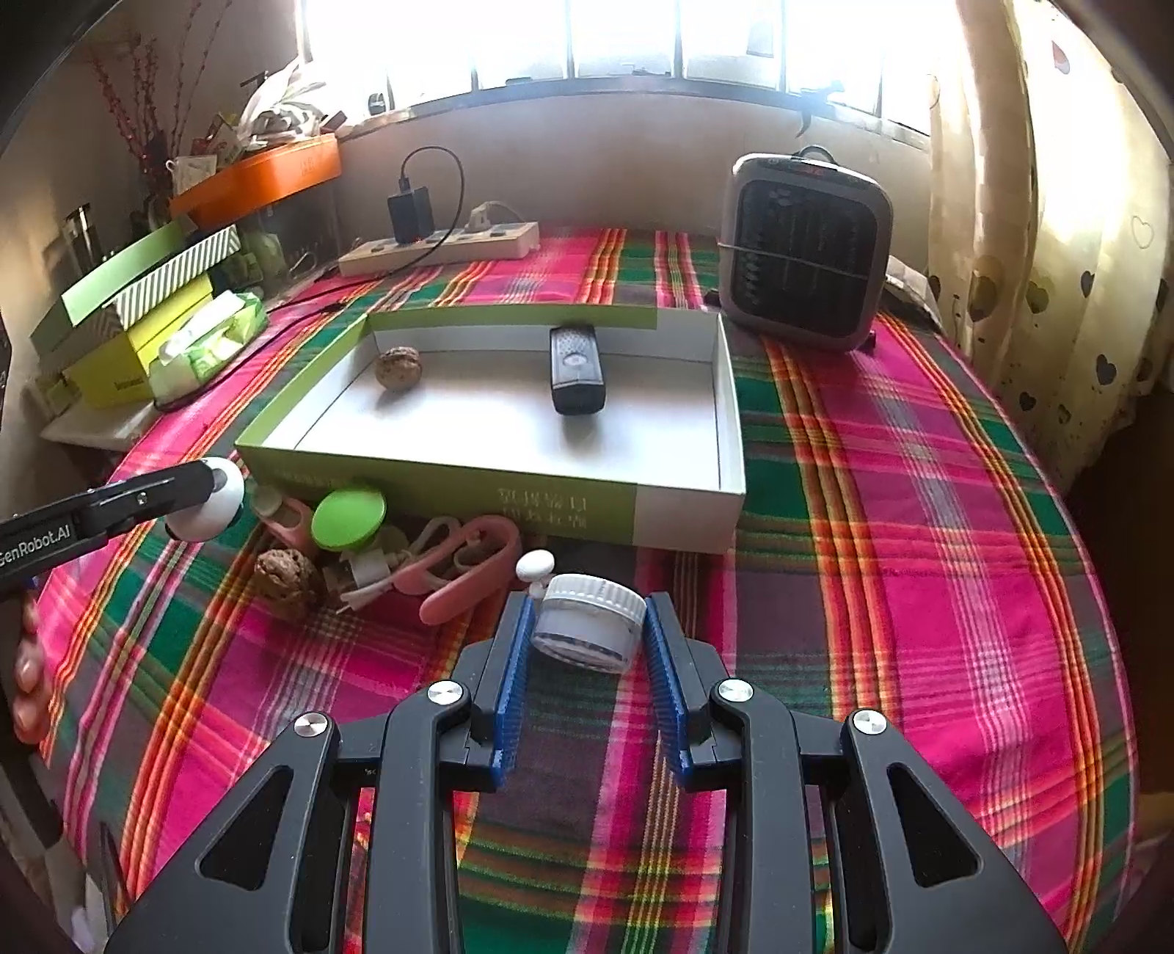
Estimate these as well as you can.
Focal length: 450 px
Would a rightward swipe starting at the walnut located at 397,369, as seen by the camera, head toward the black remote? Yes
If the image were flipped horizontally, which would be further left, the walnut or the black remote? The black remote
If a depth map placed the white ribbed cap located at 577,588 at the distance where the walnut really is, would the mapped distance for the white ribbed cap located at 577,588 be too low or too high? Too high
